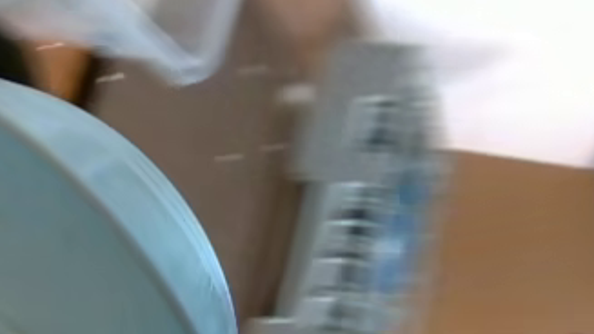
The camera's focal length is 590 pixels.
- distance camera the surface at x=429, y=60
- It's 35.2 inches away.
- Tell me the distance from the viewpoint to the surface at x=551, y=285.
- The surface at x=551, y=285 sits about 44.4 inches away.
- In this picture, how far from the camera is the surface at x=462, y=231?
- Looks like 47.3 inches.
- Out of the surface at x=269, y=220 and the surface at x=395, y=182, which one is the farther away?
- The surface at x=395, y=182, I'd say.
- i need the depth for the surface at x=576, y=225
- I'd estimate 45.1 inches.
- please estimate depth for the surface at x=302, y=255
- Approximately 24.1 inches.
